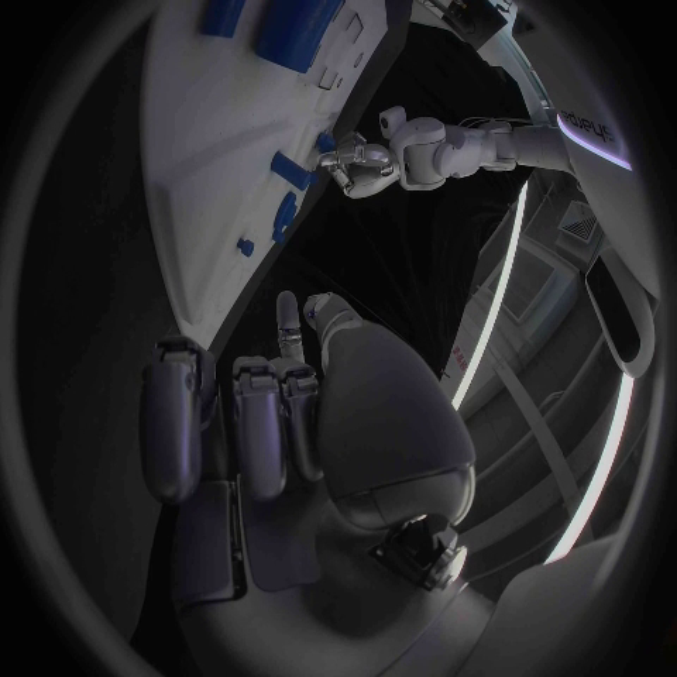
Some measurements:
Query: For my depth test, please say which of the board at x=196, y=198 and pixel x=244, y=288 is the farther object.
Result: Pixel x=244, y=288
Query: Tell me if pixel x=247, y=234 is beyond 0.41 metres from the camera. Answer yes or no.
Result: No
